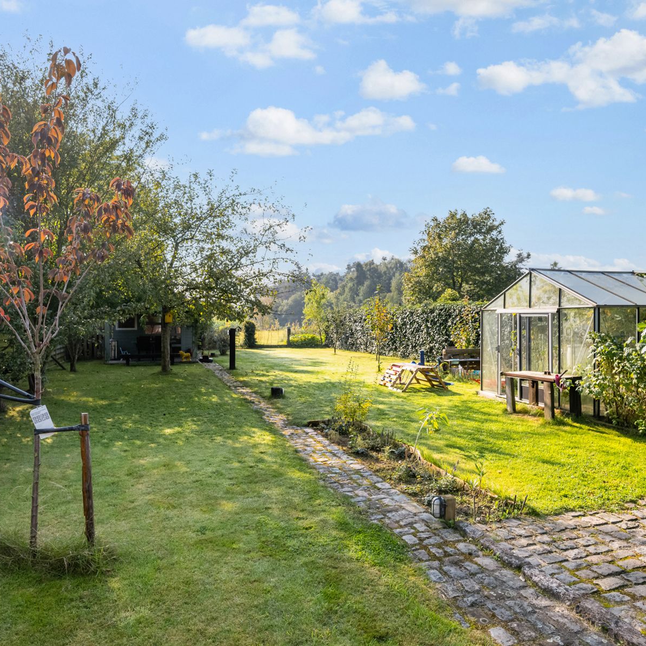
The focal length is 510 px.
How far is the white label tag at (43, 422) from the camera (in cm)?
374.6
